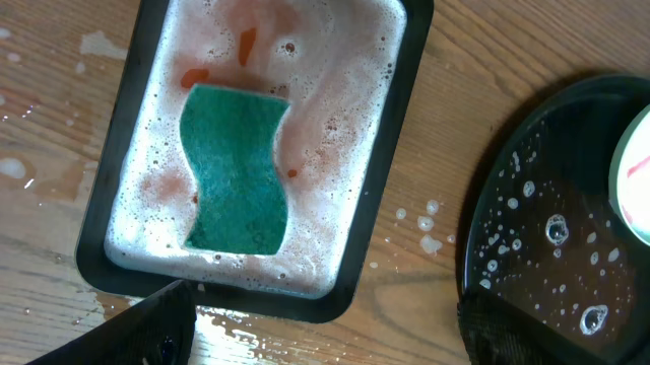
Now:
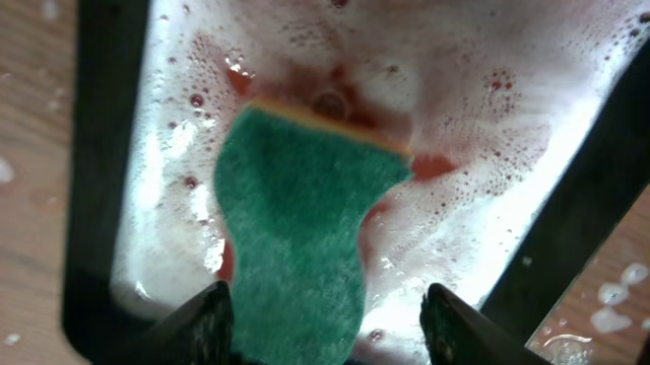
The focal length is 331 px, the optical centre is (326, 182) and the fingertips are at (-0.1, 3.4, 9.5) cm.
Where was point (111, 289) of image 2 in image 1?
[104, 246]
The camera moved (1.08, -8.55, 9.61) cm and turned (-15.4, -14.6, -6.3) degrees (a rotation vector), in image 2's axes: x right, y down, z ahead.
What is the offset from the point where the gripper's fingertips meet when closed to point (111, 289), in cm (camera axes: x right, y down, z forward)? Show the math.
Same point in image 1: (104, 246)
Lens distortion: small
Corrected for the turn = (104, 246) rotated by (15.4, 14.6, 6.3) degrees = (211, 136)
Parallax in y = 136 − 289 = -153 px
Pixels from centre = 136 − 182 = -46 px
Depth = (focal length × move down − pixels from centre × move ahead) / parallax = (331 × (-8.55) − (-46) × 9.61) / (-153) = (-2830.05 − (-442.06)) / (-153) = -2387.99 / (-153) = 15.6 cm
Right of the camera ≈ -10.3 cm
Down from the camera ≈ 5.1 cm
Offset = (right, down, depth) − fingertips = (-10.3, 5.1, 15.6) − (-0.1, 3.4, 9.5) = (-10.2, 1.7, 6.1) cm
Between the fingers? no
